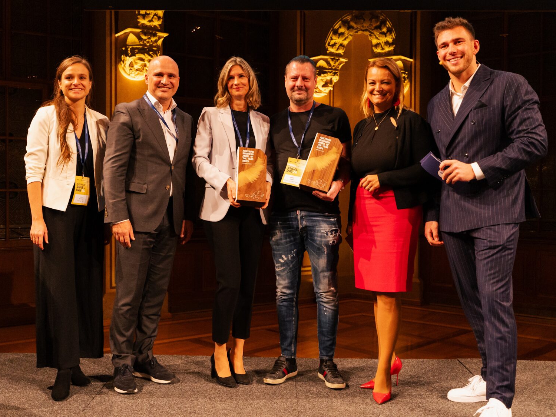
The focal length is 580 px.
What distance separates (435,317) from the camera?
17.6 ft

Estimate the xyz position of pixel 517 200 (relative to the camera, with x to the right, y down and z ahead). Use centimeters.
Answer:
(92, -3, 230)

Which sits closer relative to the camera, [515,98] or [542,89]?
[515,98]

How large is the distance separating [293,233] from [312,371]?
765 mm

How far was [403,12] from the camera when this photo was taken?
19.7 ft

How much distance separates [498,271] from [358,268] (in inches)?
23.4

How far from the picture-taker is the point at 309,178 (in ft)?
8.50

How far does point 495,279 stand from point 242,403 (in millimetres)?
1136

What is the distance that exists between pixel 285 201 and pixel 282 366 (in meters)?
0.79

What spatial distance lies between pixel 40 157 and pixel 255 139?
0.95m

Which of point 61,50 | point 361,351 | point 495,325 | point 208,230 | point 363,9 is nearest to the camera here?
point 495,325

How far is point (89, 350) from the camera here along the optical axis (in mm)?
2669

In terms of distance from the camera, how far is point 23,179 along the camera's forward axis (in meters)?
4.76

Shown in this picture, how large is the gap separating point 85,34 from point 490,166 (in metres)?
3.88

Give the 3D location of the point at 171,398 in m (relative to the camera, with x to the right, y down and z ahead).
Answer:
(-0.46, 0.82, 2.51)

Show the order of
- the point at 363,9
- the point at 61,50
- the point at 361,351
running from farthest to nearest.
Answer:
1. the point at 61,50
2. the point at 361,351
3. the point at 363,9

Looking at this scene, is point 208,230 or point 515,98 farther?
point 208,230

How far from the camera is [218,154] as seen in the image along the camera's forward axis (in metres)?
2.68

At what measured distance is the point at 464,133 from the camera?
2349mm

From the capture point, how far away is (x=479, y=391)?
2.58 meters

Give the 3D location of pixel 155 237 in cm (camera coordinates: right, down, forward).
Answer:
(-56, 13, 266)

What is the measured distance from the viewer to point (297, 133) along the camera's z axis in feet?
8.98

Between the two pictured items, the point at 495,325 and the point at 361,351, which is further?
the point at 361,351
